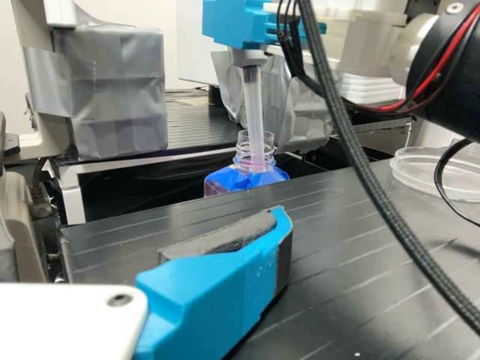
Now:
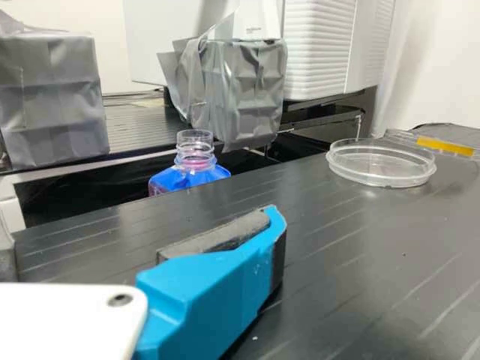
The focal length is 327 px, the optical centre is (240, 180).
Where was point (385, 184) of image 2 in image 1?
[459, 198]
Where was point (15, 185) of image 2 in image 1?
[79, 175]
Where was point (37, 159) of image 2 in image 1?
[102, 151]
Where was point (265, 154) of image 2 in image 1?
[302, 158]
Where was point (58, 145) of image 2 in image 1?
[122, 138]
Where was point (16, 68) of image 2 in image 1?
[90, 61]
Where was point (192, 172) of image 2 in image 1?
[252, 173]
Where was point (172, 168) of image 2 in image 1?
[230, 167]
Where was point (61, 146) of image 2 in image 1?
[125, 140]
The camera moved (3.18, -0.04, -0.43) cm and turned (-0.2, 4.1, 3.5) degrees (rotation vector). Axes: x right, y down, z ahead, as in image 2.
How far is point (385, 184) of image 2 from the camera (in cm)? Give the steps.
Same point in image 1: (459, 198)
Lens distortion: small
Corrected for the turn = (459, 198) rotated by (0.2, -4.1, -3.5) degrees = (427, 184)
Parallax in x = 427 - 385 = 42 px
Pixels from centre = 427 - 240 = 187 px
Depth = (focal length · move right - pixels from centre · move ahead) / parallax = (327 · 3.18 - 187 · (-0.43)) / 42 = (1039.86 - (-80.41)) / 42 = 1120.27 / 42 = 26.7 cm
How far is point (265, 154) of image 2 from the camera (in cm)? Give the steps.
Same point in image 1: (302, 158)
Lens distortion: small
Corrected for the turn = (302, 158) rotated by (0.2, -4.1, -3.5) degrees = (277, 154)
Parallax in x = 277 - 265 = 12 px
Pixels from centre = 277 - 240 = 37 px
Depth = (focal length · move right - pixels from centre · move ahead) / parallax = (327 · 3.18 - 37 · (-0.43)) / 12 = (1039.86 - (-15.91)) / 12 = 1055.77 / 12 = 88.0 cm
